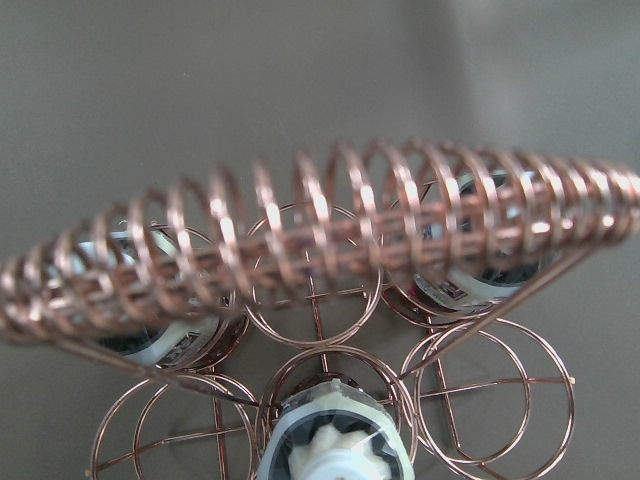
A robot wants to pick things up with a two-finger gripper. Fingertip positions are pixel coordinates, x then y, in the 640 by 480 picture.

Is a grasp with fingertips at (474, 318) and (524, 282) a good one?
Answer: No

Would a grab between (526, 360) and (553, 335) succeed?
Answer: Yes

